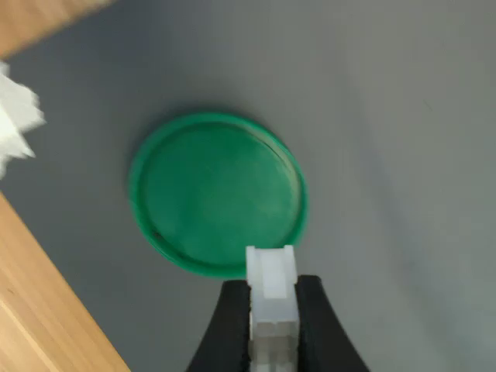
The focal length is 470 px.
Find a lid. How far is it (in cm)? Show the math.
Location: (218, 185)
Edges: (145, 235), (286, 148)
Size in the image = sqrt((286 - 145)**2 + (235 - 148)**2) = 166 px
Physical size ~ 8.5 cm
Distance from the camera = focal length * physical size / size in the image = 470 * 8.5 / 166 = 24.1 cm
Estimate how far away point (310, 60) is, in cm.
20.4
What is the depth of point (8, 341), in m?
0.282
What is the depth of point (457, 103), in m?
0.209
